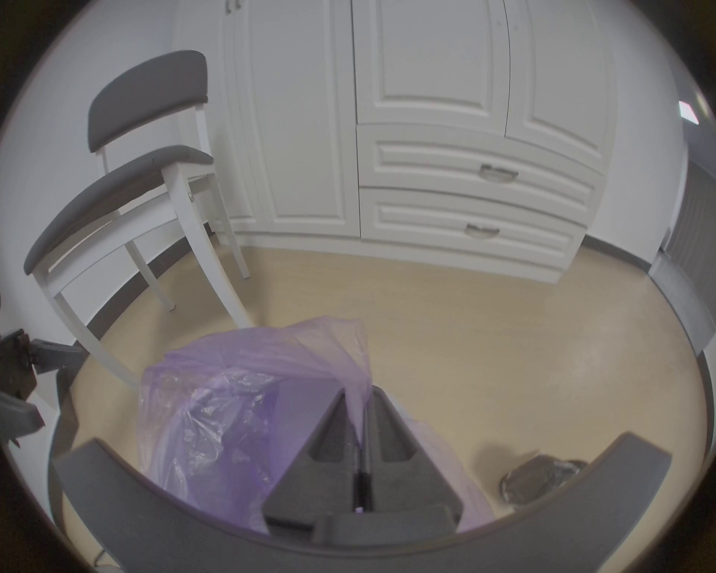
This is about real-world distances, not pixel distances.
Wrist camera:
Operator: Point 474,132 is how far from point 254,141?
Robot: 674 mm
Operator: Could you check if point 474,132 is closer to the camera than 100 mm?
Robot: no
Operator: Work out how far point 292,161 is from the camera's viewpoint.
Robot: 540 mm
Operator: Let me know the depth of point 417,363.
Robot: 397 mm
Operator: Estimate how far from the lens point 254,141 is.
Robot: 511 mm
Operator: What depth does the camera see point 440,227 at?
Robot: 569 mm
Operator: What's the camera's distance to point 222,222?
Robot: 510 mm
